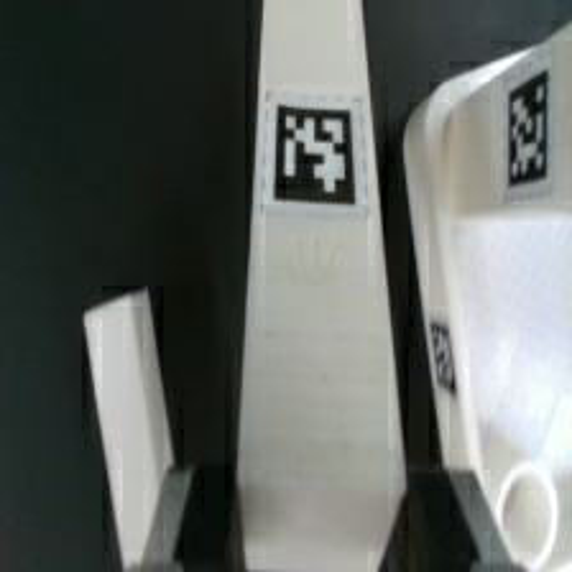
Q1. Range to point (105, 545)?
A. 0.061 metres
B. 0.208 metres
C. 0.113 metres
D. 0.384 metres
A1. B.

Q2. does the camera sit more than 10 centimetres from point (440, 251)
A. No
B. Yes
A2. B.

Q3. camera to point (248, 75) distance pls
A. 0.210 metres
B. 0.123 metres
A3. A.

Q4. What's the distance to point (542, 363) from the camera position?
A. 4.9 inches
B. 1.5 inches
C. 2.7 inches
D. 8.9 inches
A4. D.

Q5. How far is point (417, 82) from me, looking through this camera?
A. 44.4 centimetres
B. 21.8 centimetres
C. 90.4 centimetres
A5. B.

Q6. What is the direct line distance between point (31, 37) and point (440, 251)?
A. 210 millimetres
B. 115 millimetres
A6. A.

